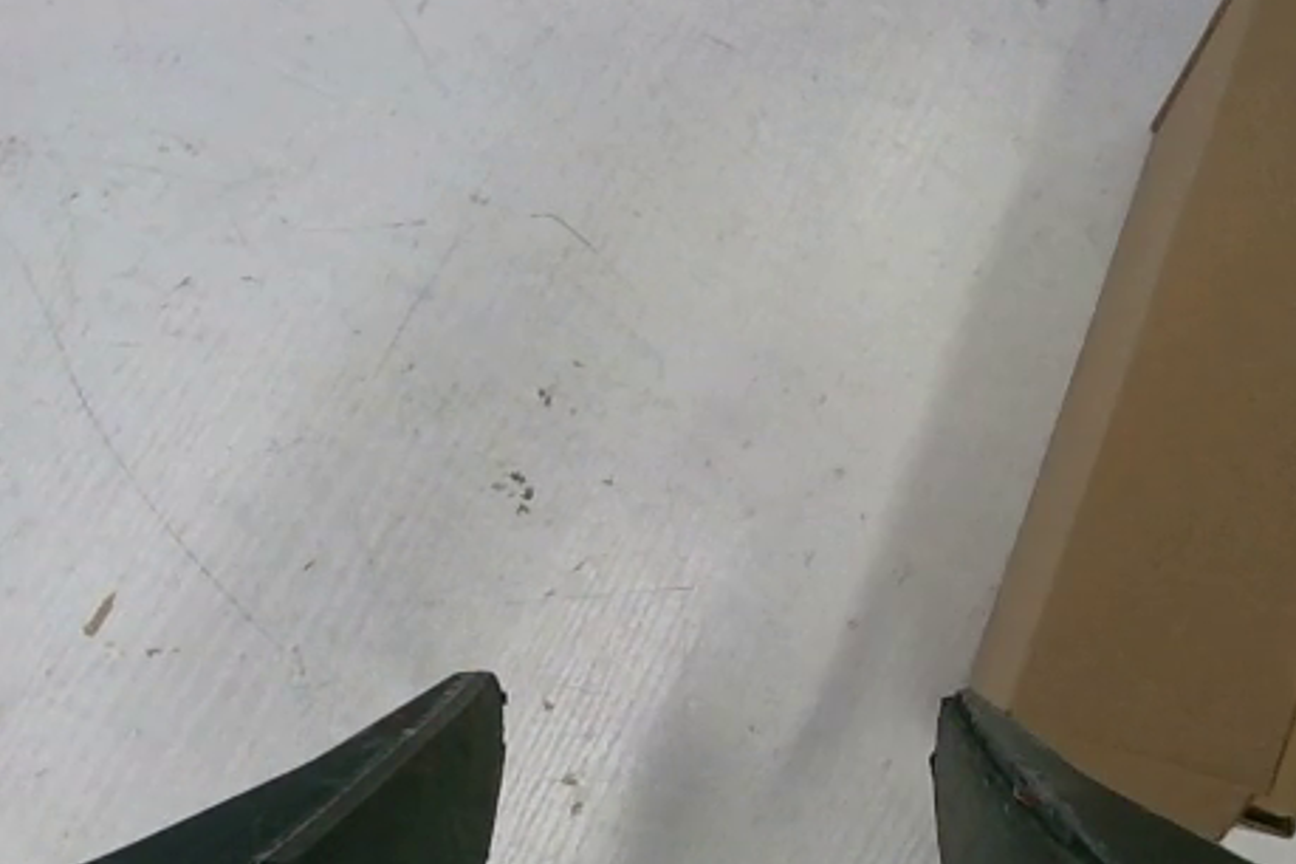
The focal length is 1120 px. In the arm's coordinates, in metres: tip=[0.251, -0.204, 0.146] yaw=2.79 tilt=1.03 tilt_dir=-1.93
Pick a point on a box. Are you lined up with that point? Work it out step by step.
Box: at (1167, 639)
Going straight down, the gripper lands at: (731, 728)
Offset right in the image ≈ 0.074 m
Offset up in the image ≈ 0.014 m
Image right, in the arm's axes = (cos(yaw), sin(yaw)) = (cos(2.79), sin(2.79)) = (-0.939, 0.344)
Image up, in the arm's axes = (-sin(yaw), cos(yaw)) = (-0.344, -0.939)
Move = offset right * image right + offset up * image up = 0.074 * (-0.939, 0.344) + 0.014 * (-0.344, -0.939) = (-0.074, 0.012) m
New position = tip + move = (0.251, -0.204) + (-0.074, 0.012) = (0.177, -0.192) m
Distance to move = sqrt((-0.074)^2 + 0.012^2) = 0.075 m
Lined up (within 0.02 m)? 0.075 >= 0.02, so no
